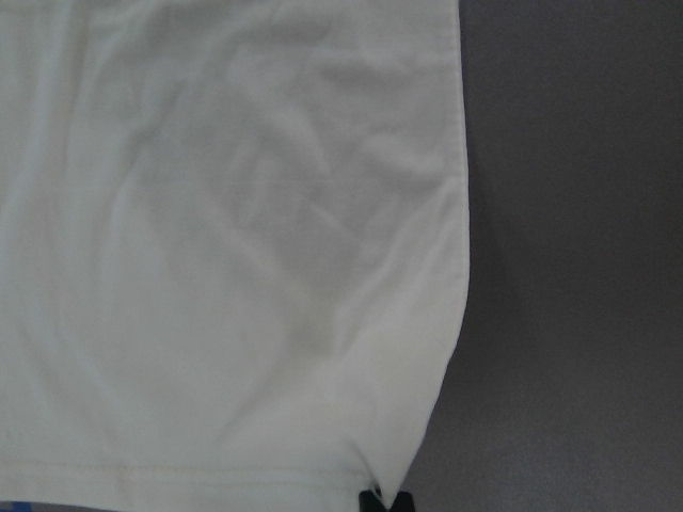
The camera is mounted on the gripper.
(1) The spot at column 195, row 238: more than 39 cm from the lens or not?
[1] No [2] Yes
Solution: 1
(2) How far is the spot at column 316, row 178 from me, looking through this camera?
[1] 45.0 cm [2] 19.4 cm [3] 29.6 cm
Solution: 2
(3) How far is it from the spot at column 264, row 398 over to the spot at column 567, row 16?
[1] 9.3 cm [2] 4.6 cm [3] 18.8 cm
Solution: 3
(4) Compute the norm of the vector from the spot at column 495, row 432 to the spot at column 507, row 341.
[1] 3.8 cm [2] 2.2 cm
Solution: 1
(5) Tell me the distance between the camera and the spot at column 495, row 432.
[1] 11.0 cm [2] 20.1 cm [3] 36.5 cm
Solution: 2
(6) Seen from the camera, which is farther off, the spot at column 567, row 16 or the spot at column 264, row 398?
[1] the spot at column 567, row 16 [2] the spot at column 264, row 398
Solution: 2
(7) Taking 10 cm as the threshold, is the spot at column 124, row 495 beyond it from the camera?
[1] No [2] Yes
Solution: 2
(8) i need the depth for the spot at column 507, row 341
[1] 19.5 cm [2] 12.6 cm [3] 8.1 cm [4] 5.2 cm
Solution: 1
